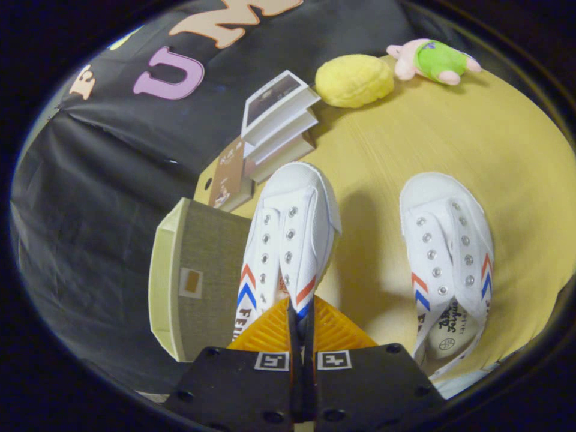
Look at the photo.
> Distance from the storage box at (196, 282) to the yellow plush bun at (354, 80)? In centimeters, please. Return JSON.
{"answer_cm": 44.3}
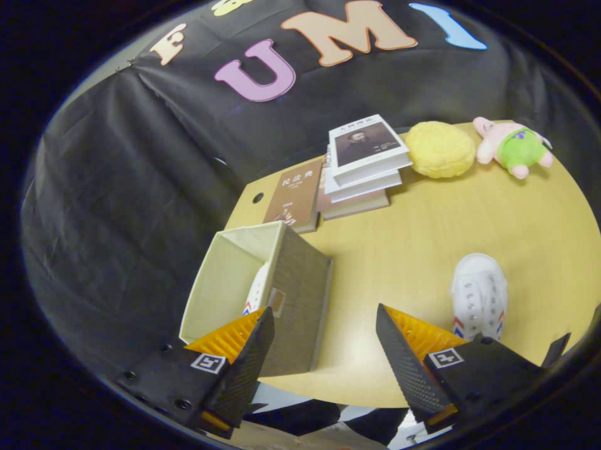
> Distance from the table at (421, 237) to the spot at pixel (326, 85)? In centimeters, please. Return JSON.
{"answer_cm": 69.1}
